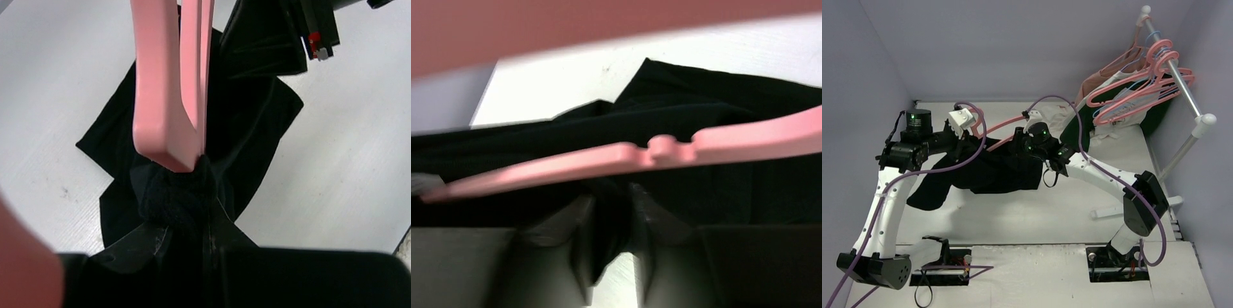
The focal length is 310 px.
Q1. Give me the fingertip distance to the t-shirt at [178, 196]. [centimetres]
A1. 4.6 centimetres

